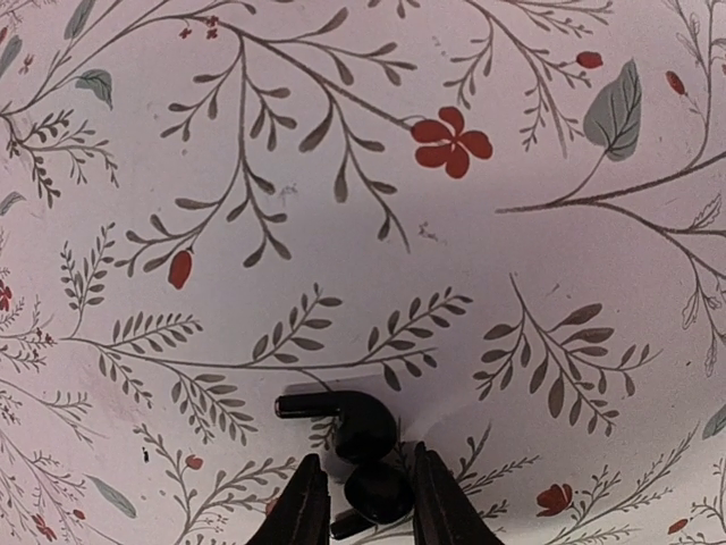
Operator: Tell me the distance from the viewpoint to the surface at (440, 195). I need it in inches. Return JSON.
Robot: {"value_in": 3.6}
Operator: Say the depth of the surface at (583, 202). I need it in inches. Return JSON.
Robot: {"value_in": 3.4}
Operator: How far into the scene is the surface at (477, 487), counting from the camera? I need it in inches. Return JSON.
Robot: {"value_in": 3.6}
